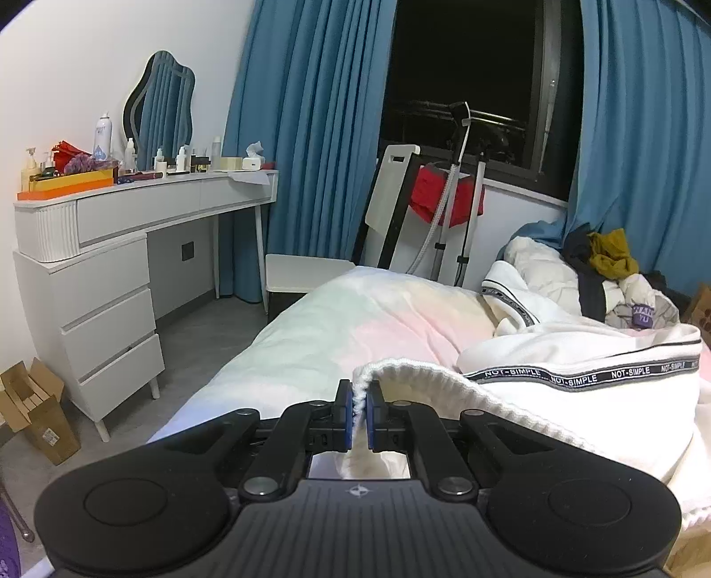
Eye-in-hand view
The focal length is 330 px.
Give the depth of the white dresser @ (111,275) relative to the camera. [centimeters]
78.1

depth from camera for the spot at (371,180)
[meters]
1.541

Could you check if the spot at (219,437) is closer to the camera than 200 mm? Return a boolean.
true

